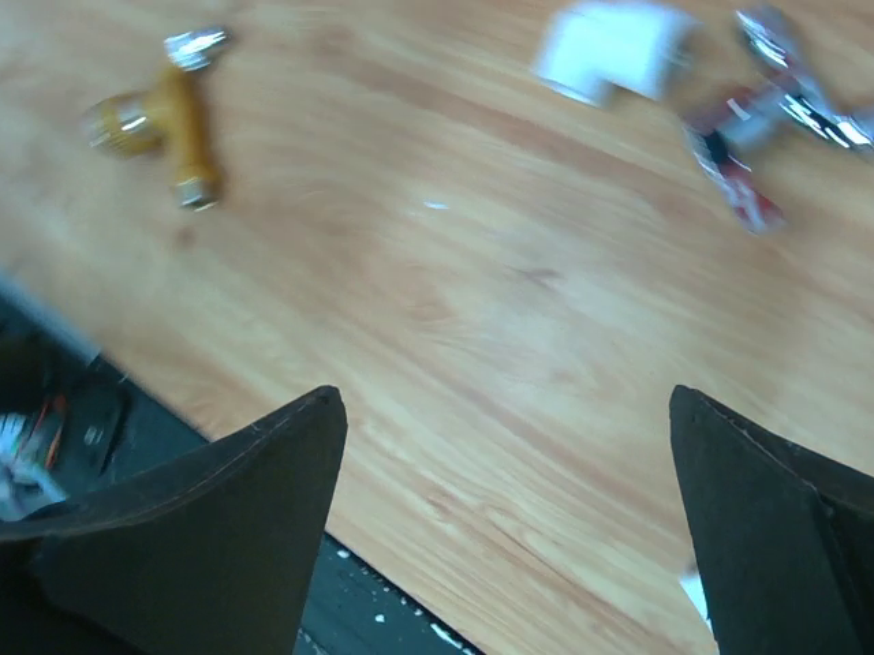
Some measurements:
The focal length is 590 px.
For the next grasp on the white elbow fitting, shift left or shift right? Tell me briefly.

Right, judging by the image.

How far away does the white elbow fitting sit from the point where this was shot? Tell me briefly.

Estimated at 25.2 centimetres.

